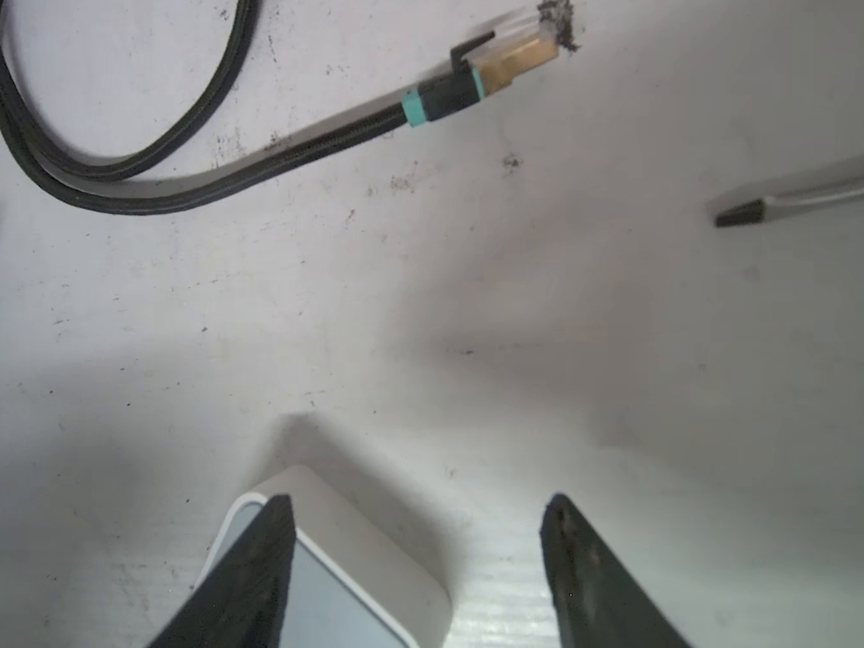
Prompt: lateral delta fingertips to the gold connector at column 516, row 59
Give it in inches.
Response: right: 1.0

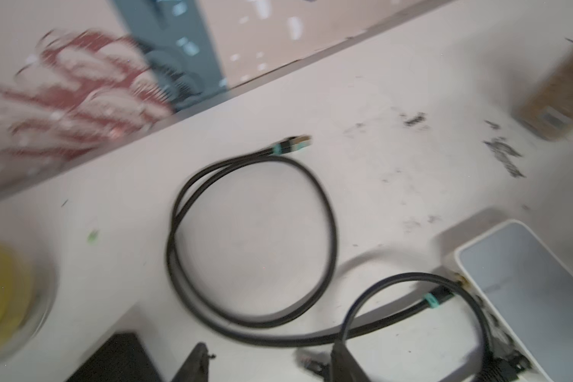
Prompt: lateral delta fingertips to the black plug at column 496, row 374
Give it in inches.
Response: right: 6.6

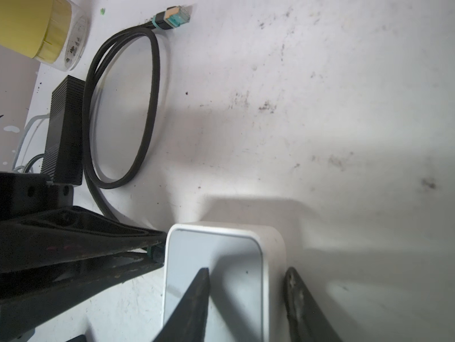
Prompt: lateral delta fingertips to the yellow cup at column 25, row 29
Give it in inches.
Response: left: 12.6

